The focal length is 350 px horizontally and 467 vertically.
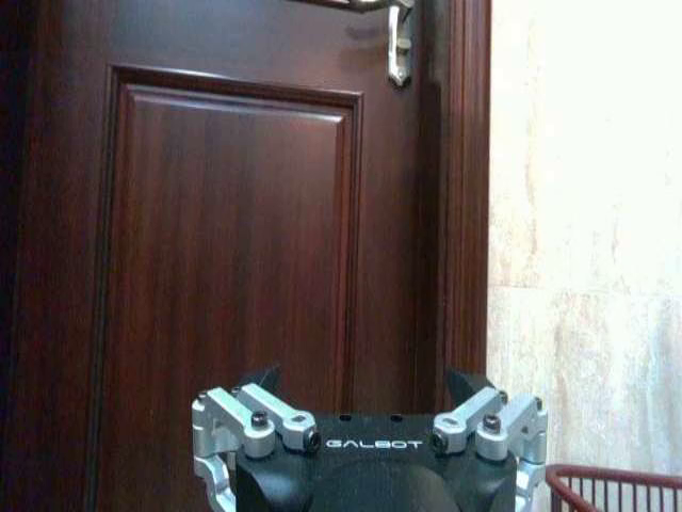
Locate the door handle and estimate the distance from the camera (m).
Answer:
(396, 38), 0.638 m

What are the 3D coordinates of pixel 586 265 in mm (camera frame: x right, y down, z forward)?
(404, 2, 587)

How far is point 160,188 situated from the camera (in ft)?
1.917

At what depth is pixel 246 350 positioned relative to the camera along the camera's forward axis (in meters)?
0.600

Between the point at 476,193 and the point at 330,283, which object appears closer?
the point at 476,193

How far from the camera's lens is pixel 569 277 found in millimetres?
582

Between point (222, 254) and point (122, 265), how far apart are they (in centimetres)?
16.2

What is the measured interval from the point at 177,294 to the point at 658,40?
0.919 metres

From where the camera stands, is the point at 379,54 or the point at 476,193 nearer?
the point at 476,193

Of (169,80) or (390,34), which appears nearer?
(169,80)

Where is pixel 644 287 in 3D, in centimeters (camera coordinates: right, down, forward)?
(51.4, 3.1, 60.2)

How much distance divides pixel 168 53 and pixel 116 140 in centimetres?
14.2

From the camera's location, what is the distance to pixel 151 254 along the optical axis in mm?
580

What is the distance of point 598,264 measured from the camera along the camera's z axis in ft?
1.939

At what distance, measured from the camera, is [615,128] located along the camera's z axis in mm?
608

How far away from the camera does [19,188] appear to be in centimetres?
53.9

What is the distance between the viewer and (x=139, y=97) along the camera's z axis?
58.3 centimetres

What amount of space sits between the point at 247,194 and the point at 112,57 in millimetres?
282
